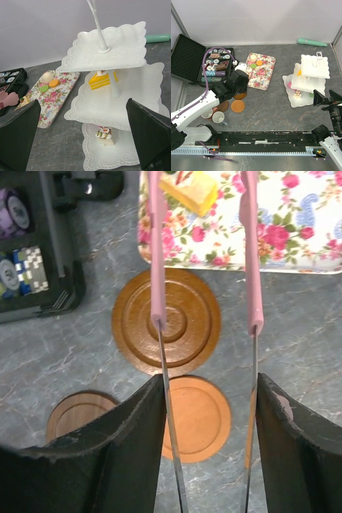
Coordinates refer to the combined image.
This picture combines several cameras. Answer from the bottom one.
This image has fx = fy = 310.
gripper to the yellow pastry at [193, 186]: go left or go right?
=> Left.
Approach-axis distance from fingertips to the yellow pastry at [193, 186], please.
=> Still 0.202 meters.
